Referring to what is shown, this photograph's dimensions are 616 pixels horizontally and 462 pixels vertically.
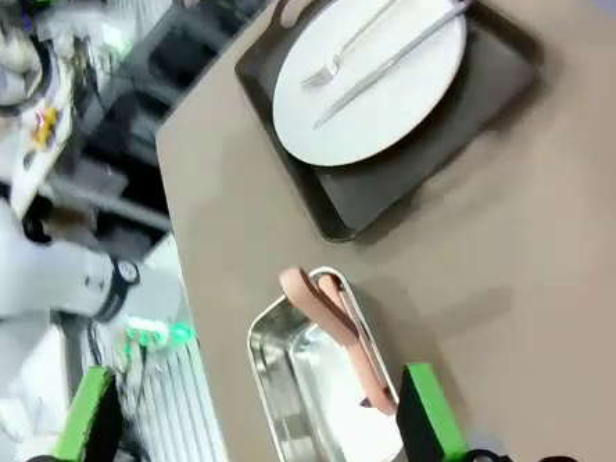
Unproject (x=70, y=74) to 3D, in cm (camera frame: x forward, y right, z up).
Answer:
(203.4, -106.9, 72.6)

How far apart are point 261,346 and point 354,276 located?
0.374ft

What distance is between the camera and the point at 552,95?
0.409 m

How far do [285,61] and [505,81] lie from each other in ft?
1.022

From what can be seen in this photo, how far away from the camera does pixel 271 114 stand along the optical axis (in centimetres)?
64.4

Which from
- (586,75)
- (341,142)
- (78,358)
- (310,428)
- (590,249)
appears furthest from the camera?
(78,358)

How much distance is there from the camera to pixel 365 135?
520 mm

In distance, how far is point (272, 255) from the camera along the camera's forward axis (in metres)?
0.579

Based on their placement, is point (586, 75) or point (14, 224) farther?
point (14, 224)

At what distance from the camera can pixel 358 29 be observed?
0.589 meters

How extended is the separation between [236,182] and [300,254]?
17.2 cm

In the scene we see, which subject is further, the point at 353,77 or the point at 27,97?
the point at 27,97

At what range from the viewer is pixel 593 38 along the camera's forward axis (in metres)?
0.395

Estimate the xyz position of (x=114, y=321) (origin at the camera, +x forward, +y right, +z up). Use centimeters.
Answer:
(83.0, -34.0, -15.8)

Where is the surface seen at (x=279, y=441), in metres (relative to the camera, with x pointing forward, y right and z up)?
(0.413, -0.023, -0.185)

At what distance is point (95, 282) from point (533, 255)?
0.670 meters

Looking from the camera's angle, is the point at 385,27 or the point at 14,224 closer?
the point at 385,27

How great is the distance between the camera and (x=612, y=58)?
37.8 centimetres

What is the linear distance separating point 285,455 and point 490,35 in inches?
17.71

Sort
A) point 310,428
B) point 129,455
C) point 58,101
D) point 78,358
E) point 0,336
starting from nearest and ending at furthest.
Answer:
point 310,428 < point 129,455 < point 78,358 < point 0,336 < point 58,101

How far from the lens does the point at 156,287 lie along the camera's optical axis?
34.16 inches

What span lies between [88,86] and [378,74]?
5.217ft

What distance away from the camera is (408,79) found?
50.7cm
